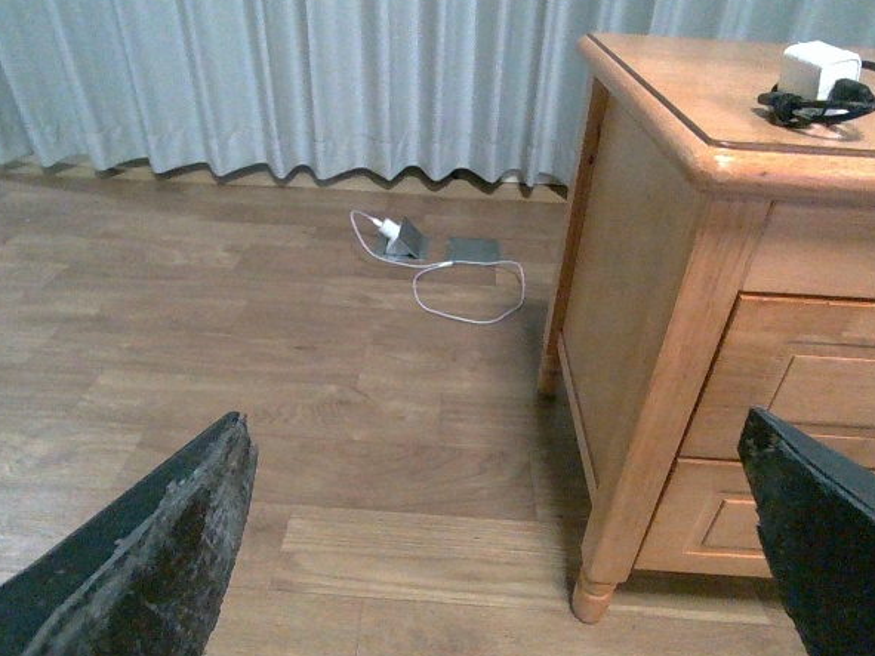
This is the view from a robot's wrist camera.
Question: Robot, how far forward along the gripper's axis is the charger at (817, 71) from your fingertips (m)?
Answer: 0.307 meters.

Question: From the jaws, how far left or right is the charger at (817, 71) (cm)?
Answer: Right by 22.8 centimeters.

